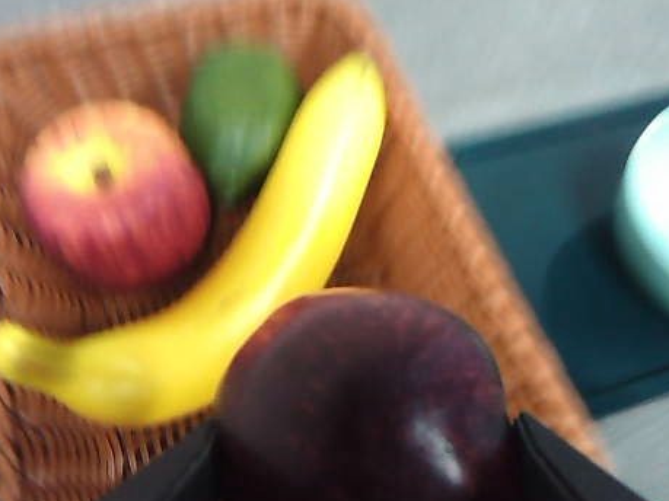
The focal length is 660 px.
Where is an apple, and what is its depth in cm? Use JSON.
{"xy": [112, 188], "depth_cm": 25.3}
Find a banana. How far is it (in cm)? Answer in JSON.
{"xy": [153, 370], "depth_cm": 23.5}
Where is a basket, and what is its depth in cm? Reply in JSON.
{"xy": [44, 465], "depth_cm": 22.8}
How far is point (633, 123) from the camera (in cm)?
38.4
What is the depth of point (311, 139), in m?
0.284
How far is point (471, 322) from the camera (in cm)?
26.6
